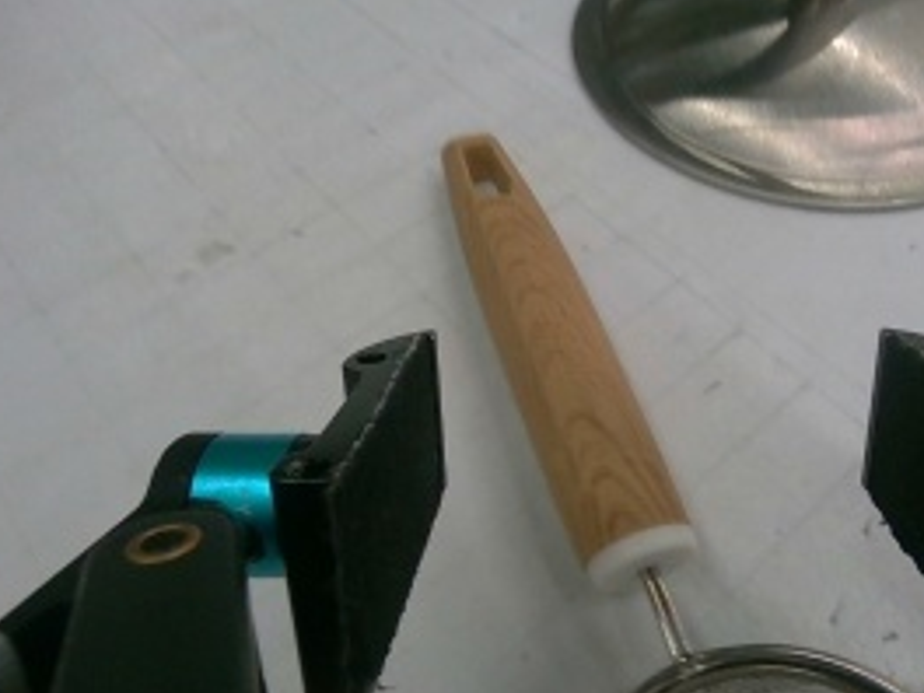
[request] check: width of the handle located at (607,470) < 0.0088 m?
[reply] No
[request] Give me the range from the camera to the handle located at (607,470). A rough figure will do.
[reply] Around 0.14 m
